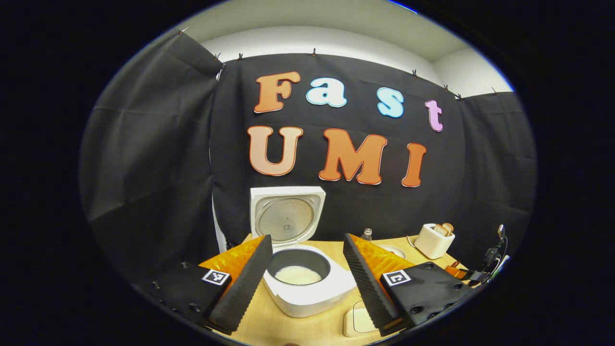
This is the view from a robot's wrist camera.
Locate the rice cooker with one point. (x=308, y=289)
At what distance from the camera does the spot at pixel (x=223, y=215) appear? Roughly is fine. Somewhere near 915 millimeters.
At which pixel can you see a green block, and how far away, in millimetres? No green block in view, so I can't say.
